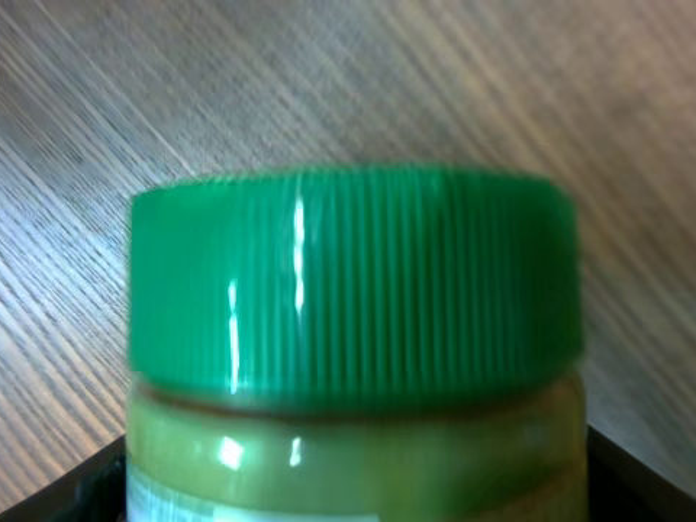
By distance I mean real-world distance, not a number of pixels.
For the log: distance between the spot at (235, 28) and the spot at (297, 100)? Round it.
2 cm.

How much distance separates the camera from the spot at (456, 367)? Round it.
6 cm.

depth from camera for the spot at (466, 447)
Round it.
6 cm.

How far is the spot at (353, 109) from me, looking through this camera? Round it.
11 cm.

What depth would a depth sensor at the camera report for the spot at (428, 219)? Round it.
6 cm.

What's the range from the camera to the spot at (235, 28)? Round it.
11 cm.

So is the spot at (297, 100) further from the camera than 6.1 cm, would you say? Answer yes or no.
Yes.

